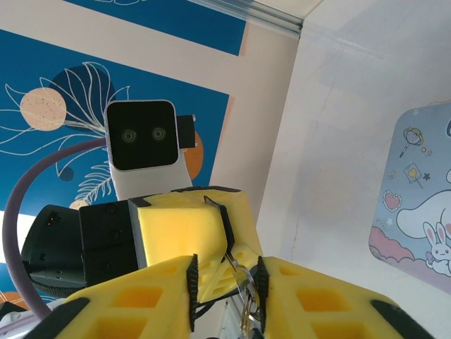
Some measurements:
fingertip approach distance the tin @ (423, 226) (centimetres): 9.0
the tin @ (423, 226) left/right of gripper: right
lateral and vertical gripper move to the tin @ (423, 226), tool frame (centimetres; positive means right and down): (14.1, 5.2)
